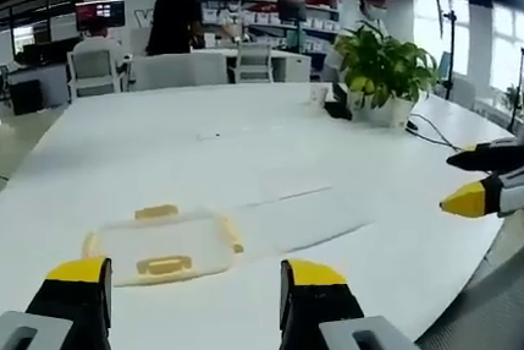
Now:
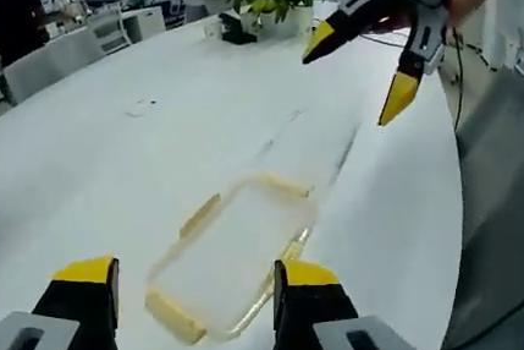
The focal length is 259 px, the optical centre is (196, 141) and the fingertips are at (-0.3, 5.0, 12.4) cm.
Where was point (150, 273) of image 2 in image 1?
[103, 227]
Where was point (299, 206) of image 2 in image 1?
[228, 254]
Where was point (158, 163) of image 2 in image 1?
[180, 175]
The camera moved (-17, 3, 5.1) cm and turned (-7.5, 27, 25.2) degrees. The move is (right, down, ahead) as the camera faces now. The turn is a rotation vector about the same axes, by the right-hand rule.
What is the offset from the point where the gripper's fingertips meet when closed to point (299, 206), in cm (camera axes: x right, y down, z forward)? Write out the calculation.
In image 1: (228, 254)
Lens distortion: small
Corrected for the turn = (228, 254) rotated by (7.5, -27, -25.2) degrees = (145, 220)
Parallax in x = 145 - 299 = -154 px
Pixels from centre = 145 - 196 = -51 px
Depth = (focal length × move right - pixels from centre × move ahead) / parallax = (259 × (-17) - (-51) × 5.1) / (-154) = (-4403 - (-260.1)) / (-154) = -4142.9 / (-154) = 26.9 cm
Right of the camera ≈ 11.6 cm
Down from the camera ≈ 7.3 cm
From the fingertips = (right, down, depth) - fingertips = (11.6, 7.3, 26.9) - (-0.3, 5.0, 12.4) = (11.9, 2.3, 14.5) cm
Between the fingers? no
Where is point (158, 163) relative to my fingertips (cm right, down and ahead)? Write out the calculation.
In image 1: (180, 175)
Lens distortion: small
Corrected for the turn = (180, 175) rotated by (7.5, -27, -25.2) degrees = (60, 177)
Parallax in x = 60 - 158 = -98 px
Pixels from centre = 60 - 196 = -136 px
Depth = (focal length × move right - pixels from centre × move ahead) / parallax = (259 × (-17) - (-136) × 5.1) / (-98) = (-4403 - (-693.6)) / (-98) = -3709.4 / (-98) = 37.9 cm
Right of the camera = (x - centre x) × depth / focal length = (158 - 196) × 37.9 / 259 = -5.6 cm
Down from the camera = (y - centre y) × depth / focal length = (163 - 141) × 37.9 / 259 = 3.2 cm
From the fingertips = (right, down, depth) - fingertips = (-5.6, 3.2, 37.9) - (-0.3, 5.0, 12.4) = (-5.3, -1.8, 25.5) cm
Between the fingers? no
